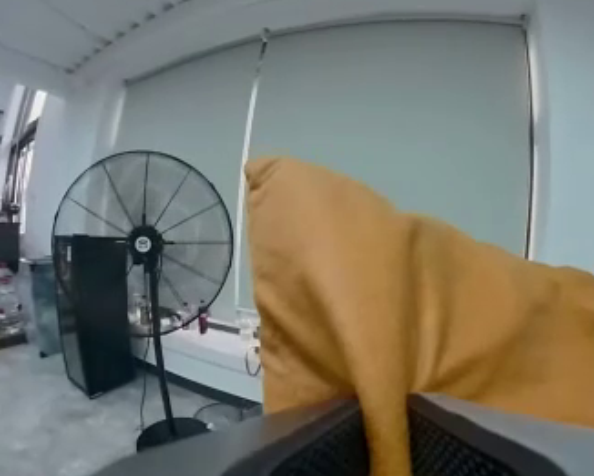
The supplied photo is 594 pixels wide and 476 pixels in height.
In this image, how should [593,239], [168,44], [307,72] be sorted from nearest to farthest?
[593,239] → [307,72] → [168,44]

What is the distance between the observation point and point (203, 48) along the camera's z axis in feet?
7.235

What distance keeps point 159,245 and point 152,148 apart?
160.7 centimetres

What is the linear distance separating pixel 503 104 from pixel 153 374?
304.5 cm

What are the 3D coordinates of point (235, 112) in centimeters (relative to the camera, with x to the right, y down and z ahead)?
(-46.9, -90.5, 200.2)

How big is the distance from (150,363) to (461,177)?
8.341ft

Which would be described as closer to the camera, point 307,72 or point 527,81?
point 527,81

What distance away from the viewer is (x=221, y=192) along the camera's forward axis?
78.86 inches

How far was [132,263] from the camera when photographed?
3.934ft

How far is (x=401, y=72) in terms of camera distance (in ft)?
4.809

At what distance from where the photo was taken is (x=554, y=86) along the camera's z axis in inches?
35.28

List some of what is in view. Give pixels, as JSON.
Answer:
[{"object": "fabric", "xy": [425, 332]}]

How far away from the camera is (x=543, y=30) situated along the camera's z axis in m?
0.910

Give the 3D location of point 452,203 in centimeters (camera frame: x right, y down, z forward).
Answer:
(81.2, -20.2, 129.9)

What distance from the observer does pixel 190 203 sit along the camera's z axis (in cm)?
126.7

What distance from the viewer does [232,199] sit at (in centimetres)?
195.4

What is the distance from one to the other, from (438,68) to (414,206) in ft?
2.878

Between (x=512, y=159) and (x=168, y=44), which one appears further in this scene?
(x=168, y=44)
